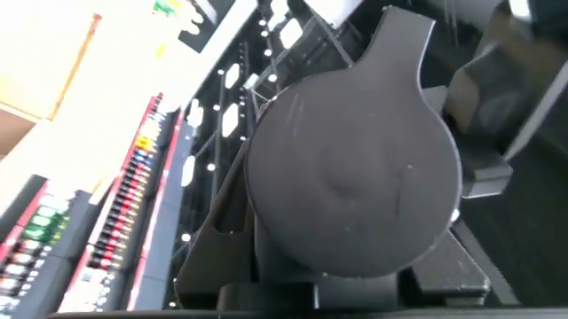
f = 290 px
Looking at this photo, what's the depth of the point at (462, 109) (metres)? 0.190 m
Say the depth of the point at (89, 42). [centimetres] 59.5 cm
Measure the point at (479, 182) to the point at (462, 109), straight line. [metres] 0.050 m
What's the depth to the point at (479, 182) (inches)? 6.9 in
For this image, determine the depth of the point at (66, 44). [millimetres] 594 mm
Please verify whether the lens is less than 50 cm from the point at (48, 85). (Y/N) N
